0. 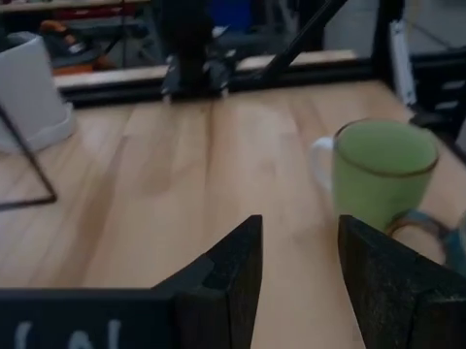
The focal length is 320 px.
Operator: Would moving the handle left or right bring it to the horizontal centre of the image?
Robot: Left
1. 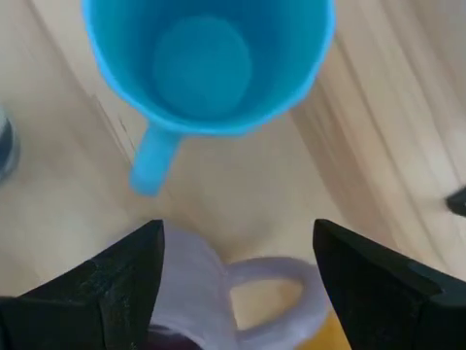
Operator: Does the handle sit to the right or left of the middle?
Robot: Left
